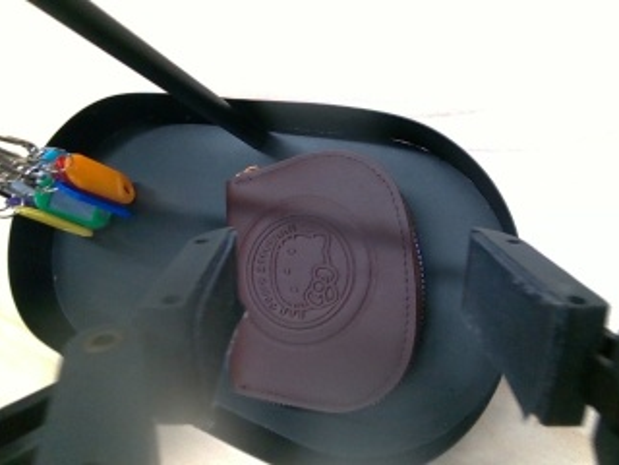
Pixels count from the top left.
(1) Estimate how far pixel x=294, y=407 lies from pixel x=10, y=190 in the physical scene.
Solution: 18.7cm.
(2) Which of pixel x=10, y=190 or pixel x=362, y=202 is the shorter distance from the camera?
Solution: Pixel x=362, y=202.
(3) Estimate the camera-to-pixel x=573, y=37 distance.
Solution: 18.3cm.
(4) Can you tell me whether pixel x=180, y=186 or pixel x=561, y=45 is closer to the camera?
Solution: Pixel x=561, y=45.
